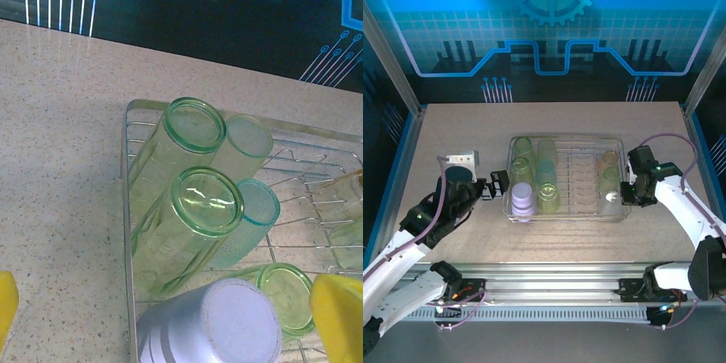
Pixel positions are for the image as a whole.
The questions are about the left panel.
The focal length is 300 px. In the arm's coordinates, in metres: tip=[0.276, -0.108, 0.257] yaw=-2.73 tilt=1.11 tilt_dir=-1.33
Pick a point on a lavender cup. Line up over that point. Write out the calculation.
Lavender cup: at (218, 325)
Where the gripper would land: (80, 353)
Gap right in the picture ~ 0.067 m
Gap up in the picture ~ 0.007 m
Picture right, in the arm's axes = (cos(yaw), sin(yaw)) = (cos(-2.73), sin(-2.73)) = (-0.916, -0.400)
Picture up, in the arm's axes = (-sin(yaw), cos(yaw)) = (0.400, -0.916)
Move = gap right * picture right + gap up * picture up = 0.067 * (-0.916, -0.400) + 0.007 * (0.400, -0.916) = (-0.059, -0.033) m
Target = tip + move = (0.276, -0.108) + (-0.059, -0.033) = (0.217, -0.141) m
Distance to move = sqrt((-0.059)**2 + (-0.033)**2) = 0.068 m
Lined up to begin with (within 0.02 m)? 0.068 >= 0.02, so no
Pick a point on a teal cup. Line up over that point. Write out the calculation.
Teal cup: at (249, 220)
Where the gripper would land: (80, 353)
Gap right in the picture ~ 0.129 m
Gap up in the picture ~ 0.106 m
Picture right, in the arm's axes = (cos(yaw), sin(yaw)) = (cos(-2.73), sin(-2.73)) = (-0.916, -0.400)
Picture up, in the arm's axes = (-sin(yaw), cos(yaw)) = (0.400, -0.916)
Move = gap right * picture right + gap up * picture up = 0.129 * (-0.916, -0.400) + 0.106 * (0.400, -0.916) = (-0.076, -0.149) m
Target = tip + move = (0.276, -0.108) + (-0.076, -0.149) = (0.200, -0.257) m
Distance to move = sqrt((-0.076)**2 + (-0.149)**2) = 0.167 m
Lined up to begin with (within 0.02 m)? 0.167 >= 0.02, so no
